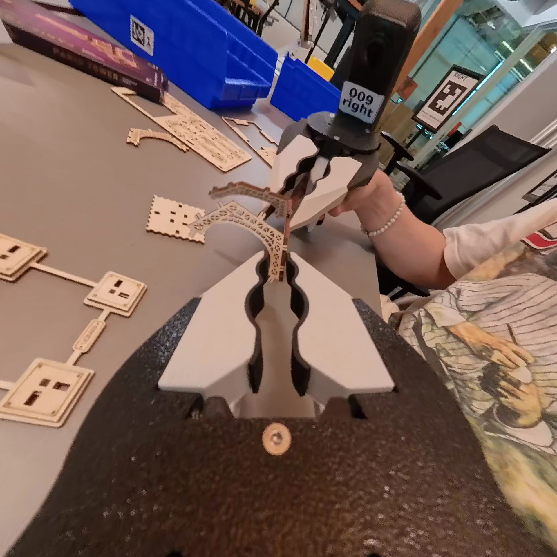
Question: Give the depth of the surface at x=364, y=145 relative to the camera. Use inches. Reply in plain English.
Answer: Looks like 9 inches.

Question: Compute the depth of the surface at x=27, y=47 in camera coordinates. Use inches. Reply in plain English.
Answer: 10 inches from the camera.

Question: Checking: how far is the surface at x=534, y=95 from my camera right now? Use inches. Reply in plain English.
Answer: The depth is 105 inches.

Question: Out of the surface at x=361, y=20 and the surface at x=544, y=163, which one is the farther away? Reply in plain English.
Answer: The surface at x=544, y=163 is more distant.

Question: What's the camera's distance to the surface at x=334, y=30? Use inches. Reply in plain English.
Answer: It's roughly 196 inches from the lens.

